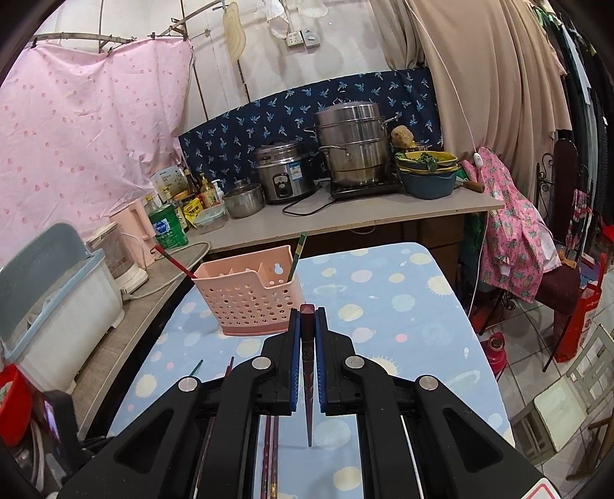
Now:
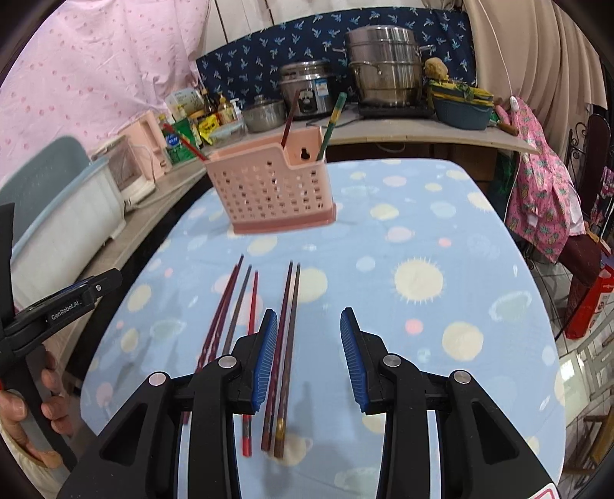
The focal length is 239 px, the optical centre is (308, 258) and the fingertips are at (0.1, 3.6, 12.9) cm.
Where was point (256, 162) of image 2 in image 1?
[237, 283]
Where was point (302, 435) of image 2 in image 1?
[290, 494]
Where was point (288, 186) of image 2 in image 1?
[266, 302]
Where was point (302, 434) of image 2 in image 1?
[290, 493]
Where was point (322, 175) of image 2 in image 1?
[294, 290]
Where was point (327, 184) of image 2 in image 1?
[299, 296]
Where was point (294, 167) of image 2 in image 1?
[269, 288]
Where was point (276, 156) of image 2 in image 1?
[253, 279]
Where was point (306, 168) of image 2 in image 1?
[279, 287]
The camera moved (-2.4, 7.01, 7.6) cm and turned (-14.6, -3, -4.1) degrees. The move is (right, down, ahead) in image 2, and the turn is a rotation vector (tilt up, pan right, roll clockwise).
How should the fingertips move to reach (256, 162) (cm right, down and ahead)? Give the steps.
In image 1: (237, 283)
Lens distortion: too large to triangulate
Depth ≈ 31.1 cm
Right of the camera ≈ -7.3 cm
Down from the camera ≈ -13.5 cm
From the fingertips = (right, down, depth) − fingertips = (-7.3, -13.5, 31.1) − (0.1, 3.6, 12.9) = (-7.4, -17.1, 18.2) cm
Is that point where the fingertips would close? no
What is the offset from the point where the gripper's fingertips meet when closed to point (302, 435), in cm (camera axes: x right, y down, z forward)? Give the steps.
In image 1: (290, 494)
Lens distortion: too large to triangulate
Depth ≈ 17.0 cm
Right of the camera ≈ -0.5 cm
Down from the camera ≈ 15.9 cm
From the fingertips = (right, down, depth) − fingertips = (-0.5, 15.9, 17.0) − (0.1, 3.6, 12.9) = (-0.6, 12.3, 4.1) cm
Is that point where the fingertips would close? no
